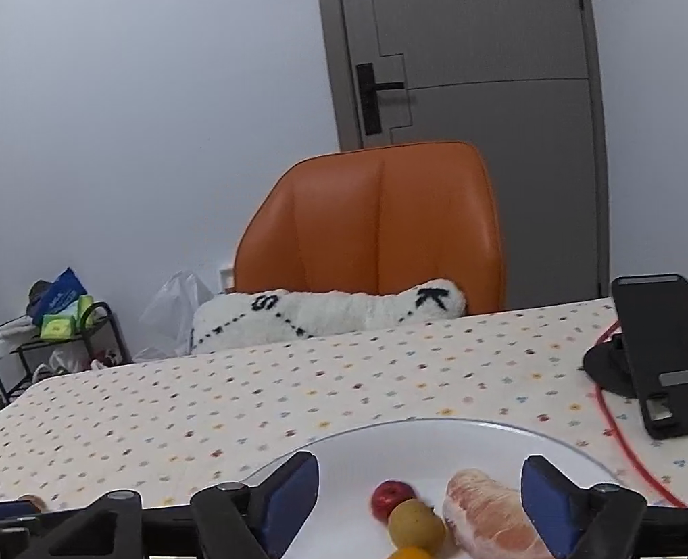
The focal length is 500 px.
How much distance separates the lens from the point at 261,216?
88.0 cm

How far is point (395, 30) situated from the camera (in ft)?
4.905

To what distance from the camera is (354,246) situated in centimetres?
83.6

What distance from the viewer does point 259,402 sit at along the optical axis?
1.322 feet

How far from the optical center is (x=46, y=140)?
1.711 metres

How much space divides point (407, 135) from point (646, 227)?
80.6cm

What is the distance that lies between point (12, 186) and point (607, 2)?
2298 millimetres

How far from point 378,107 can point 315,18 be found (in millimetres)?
376

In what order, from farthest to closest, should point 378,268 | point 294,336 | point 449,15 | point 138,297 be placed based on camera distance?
point 138,297, point 449,15, point 378,268, point 294,336

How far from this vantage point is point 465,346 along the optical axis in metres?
0.427

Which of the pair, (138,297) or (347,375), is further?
(138,297)

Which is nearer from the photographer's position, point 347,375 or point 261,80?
point 347,375

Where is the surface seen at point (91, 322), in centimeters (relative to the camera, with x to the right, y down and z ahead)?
(-96.2, 13.2, 174.1)

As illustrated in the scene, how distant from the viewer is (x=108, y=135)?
169.1 centimetres

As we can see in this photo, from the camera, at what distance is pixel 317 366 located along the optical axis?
1.456 feet

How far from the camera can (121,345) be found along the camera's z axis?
6.296ft

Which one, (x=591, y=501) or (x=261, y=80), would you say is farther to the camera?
(x=261, y=80)

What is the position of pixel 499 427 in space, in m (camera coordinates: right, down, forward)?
(0.079, 0.075, 0.243)

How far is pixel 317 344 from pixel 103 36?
5.630 feet

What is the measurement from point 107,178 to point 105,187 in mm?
36

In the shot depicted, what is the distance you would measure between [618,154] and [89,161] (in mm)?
1867

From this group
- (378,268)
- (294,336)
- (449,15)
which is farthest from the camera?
(449,15)

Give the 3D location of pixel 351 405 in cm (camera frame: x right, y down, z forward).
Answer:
(0.4, 9.3, 37.0)
